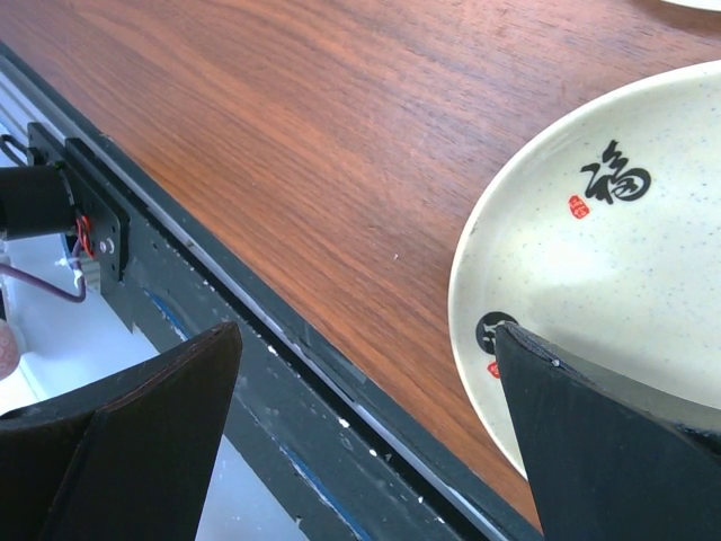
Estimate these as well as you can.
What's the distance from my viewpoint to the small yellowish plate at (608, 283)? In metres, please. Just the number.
0.14
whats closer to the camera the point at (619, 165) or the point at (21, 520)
point at (21, 520)
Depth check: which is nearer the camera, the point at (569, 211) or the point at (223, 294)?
point at (569, 211)
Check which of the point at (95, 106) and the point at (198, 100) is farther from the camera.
point at (95, 106)
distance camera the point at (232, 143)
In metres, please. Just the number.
0.26
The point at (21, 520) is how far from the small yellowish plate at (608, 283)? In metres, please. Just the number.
0.15
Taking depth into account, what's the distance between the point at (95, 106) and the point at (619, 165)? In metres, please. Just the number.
0.40
